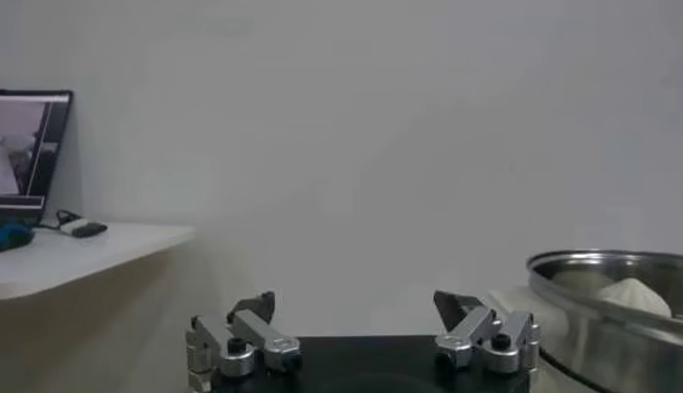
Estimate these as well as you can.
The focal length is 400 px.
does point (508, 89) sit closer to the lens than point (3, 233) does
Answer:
No
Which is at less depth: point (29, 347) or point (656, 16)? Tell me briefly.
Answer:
Looking at point (29, 347) and point (656, 16), the camera sits closer to point (656, 16).
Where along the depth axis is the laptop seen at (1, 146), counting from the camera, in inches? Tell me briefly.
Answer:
The depth of the laptop seen at (1, 146) is 26.6 inches.
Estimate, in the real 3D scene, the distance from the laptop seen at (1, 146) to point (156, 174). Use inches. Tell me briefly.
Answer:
The straight-line distance between the laptop seen at (1, 146) and point (156, 174) is 10.6 inches.
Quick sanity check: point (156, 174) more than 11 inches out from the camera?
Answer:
Yes
